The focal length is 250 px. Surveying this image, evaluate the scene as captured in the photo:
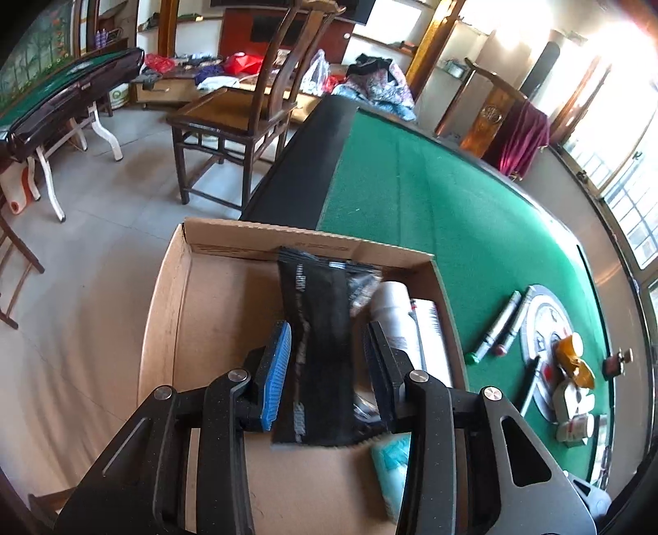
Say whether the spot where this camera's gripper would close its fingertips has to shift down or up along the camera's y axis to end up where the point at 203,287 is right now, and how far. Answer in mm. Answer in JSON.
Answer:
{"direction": "up", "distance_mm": 22}

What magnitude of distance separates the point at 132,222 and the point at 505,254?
1.426 meters

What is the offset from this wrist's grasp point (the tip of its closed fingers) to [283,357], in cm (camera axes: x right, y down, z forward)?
(-1.7, 0.0, -3.4)

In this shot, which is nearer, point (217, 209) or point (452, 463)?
point (452, 463)

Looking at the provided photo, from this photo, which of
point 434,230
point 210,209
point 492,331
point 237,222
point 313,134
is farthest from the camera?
point 210,209

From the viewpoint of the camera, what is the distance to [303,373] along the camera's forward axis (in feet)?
0.416

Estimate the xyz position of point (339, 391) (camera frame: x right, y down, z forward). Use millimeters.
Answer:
(8, 66, 126)

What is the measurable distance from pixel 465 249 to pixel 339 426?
26.8 centimetres

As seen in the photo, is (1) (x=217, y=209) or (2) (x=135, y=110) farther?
(2) (x=135, y=110)

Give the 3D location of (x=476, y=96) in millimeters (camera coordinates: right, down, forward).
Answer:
(756, -862, 880)

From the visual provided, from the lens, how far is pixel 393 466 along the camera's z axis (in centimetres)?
12.0

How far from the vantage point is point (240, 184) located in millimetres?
1256

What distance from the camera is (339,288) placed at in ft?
0.502

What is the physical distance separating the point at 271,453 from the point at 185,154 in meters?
1.620

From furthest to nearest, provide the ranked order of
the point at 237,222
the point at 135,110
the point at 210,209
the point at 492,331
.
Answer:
the point at 135,110
the point at 210,209
the point at 492,331
the point at 237,222

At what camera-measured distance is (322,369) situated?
0.129 m

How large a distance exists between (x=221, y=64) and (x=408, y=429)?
2.326 m

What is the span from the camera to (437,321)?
0.184 m

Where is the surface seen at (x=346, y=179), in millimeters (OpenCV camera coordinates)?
(25, -109, 294)

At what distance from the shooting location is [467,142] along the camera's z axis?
3.160 ft

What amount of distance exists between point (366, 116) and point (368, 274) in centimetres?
39.3

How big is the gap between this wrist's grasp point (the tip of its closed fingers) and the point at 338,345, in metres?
0.012

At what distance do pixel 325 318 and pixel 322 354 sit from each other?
2.1cm

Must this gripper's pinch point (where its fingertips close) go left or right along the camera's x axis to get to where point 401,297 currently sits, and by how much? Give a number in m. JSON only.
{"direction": "right", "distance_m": 0.055}

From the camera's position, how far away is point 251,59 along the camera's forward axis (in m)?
1.323

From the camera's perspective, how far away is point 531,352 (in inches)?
9.26

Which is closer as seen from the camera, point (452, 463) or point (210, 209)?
point (452, 463)
